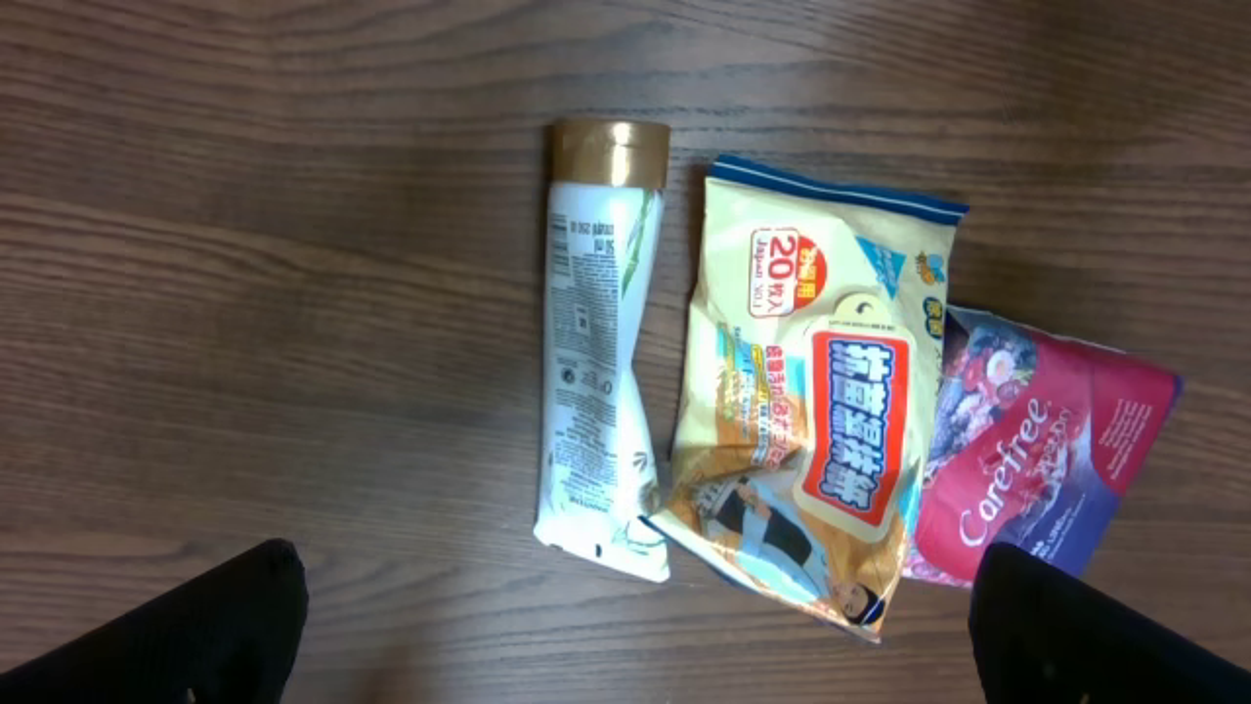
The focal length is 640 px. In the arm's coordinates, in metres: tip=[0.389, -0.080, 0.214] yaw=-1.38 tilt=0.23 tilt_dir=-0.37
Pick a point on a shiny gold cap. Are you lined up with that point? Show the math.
Shiny gold cap: at (610, 153)
Where the gripper would land: (573, 322)
Error right in the image ≈ 0.015 m
Error up in the image ≈ 0.068 m
Image right, in the arm's axes = (cos(yaw), sin(yaw)) = (cos(-1.38), sin(-1.38)) = (0.190, -0.982)
Image up, in the arm's axes = (-sin(yaw), cos(yaw)) = (0.982, 0.190)
Move = error right * image right + error up * image up = 0.015 * (0.190, -0.982) + 0.068 * (0.982, 0.190) = (0.070, -0.002) m
Goal = tip + move = (0.389, -0.080) + (0.070, -0.002) = (0.459, -0.082) m
Distance to move = sqrt(0.070^2 + (-0.002)^2) = 0.070 m
Lined up (within 0.02 m)? 0.070 >= 0.02, so no
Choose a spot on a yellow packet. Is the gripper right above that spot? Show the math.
Yellow packet: at (814, 339)
Where the gripper would land: (573, 322)
Error right in the image ≈ 0.106 m
Error up in the image ≈ -0.008 m
Image right, in the arm's axes = (cos(yaw), sin(yaw)) = (cos(-1.38), sin(-1.38)) = (0.190, -0.982)
Image up, in the arm's axes = (-sin(yaw), cos(yaw)) = (0.982, 0.190)
Move = error right * image right + error up * image up = 0.106 * (0.190, -0.982) + (-0.008) * (0.982, 0.190) = (0.012, -0.106) m
Goal = tip + move = (0.389, -0.080) + (0.012, -0.106) = (0.401, -0.186) m
Distance to move = sqrt(0.012^2 + (-0.106)^2) = 0.107 m
Lined up (within 0.02 m)? 0.107 >= 0.02, so no
